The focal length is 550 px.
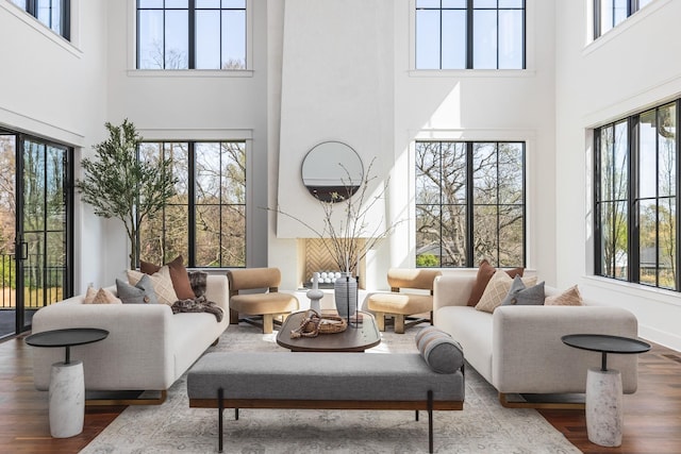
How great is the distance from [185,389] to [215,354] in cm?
87

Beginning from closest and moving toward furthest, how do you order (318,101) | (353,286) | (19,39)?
(353,286) → (19,39) → (318,101)

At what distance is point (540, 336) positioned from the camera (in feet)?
11.7

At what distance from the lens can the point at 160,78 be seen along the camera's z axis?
26.8ft

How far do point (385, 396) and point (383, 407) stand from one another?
73 millimetres

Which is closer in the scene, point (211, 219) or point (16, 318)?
point (16, 318)

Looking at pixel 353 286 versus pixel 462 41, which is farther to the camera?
pixel 462 41

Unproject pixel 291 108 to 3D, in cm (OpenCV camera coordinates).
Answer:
(-65, -156, 728)

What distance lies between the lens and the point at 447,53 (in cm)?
820

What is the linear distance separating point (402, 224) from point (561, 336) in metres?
4.51

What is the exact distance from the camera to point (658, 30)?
556 centimetres

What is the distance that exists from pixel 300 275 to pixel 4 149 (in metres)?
3.93

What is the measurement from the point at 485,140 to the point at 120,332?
6.04 m

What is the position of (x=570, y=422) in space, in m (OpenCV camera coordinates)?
(1.44, 1.22, 3.44)

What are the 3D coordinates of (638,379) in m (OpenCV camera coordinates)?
(2.39, 1.22, 4.42)

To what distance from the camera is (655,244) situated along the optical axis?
19.2ft

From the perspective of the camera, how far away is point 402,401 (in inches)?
121

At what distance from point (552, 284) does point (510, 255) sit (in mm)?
720

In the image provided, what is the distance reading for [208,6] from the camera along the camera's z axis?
27.4 feet

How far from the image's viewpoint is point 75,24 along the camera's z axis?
719 cm

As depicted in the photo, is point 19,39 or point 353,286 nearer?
point 353,286

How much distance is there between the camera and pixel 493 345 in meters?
3.74

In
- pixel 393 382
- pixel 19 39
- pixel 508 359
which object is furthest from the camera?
pixel 19 39
